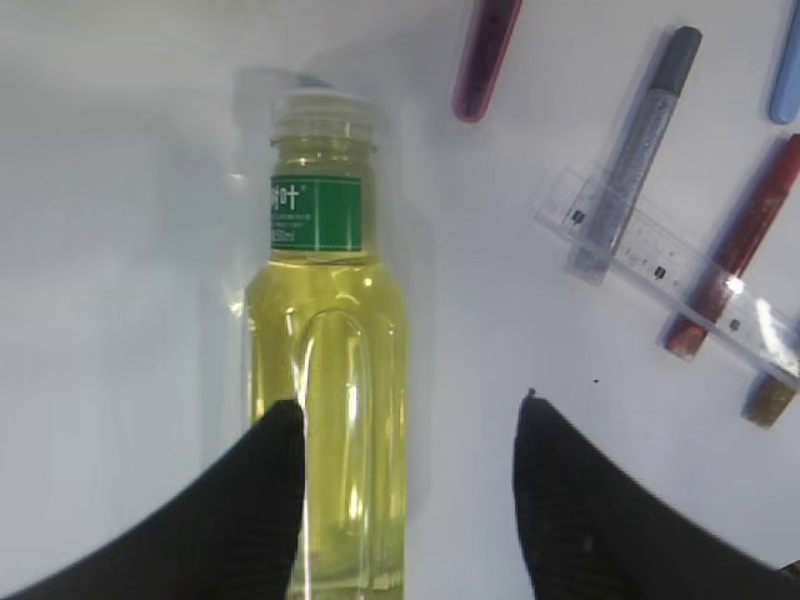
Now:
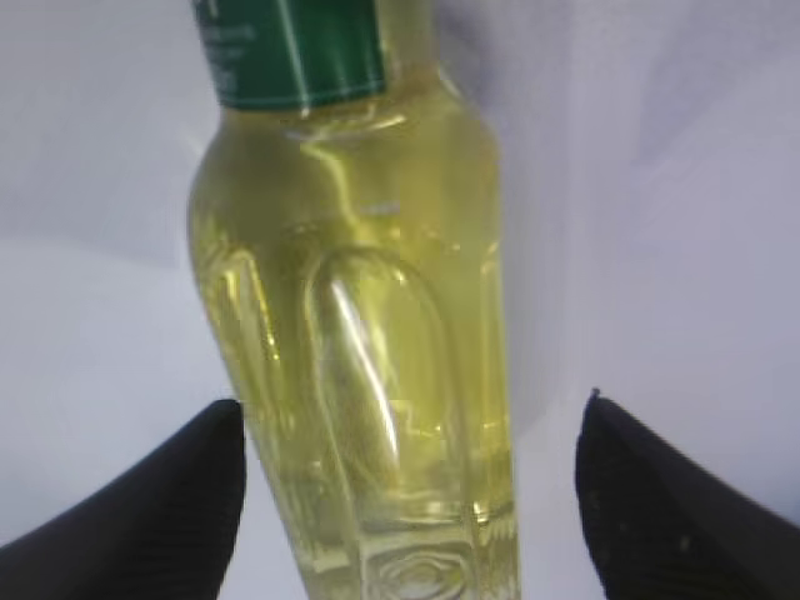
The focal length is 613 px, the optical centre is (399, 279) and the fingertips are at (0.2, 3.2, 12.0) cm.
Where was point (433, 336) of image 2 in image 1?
[366, 379]
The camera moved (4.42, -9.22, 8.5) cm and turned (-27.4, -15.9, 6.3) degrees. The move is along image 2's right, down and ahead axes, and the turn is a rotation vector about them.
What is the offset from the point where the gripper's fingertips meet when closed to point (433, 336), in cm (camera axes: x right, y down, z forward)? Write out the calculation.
Match in image 1: (366, 379)
Lens distortion: small
With the camera's turn undone = (366, 379) rotated by (27.4, 15.9, -6.3) degrees = (538, 69)
Shift in y = 69 - 336 = -267 px
Pixels from centre = 69 - 279 = -210 px
Depth = (focal length * move down - pixels from centre * move ahead) / shift = (613 * (-9.22) - (-210) * 8.5) / (-267) = (-5651.86 - (-1785)) / (-267) = -3866.86 / (-267) = 14.5 cm
Right of the camera = (x - centre x) * depth / focal length = (433 - 399) * 14.5 / 613 = 0.8 cm
Down from the camera = (y - centre y) * depth / focal length = (336 - 279) * 14.5 / 613 = 1.3 cm
From the fingertips = (right, down, depth) - fingertips = (0.8, 1.3, 14.5) - (0.2, 3.2, 12.0) = (0.6, -1.9, 2.5) cm
If I closed now, would that point be between the fingertips? no
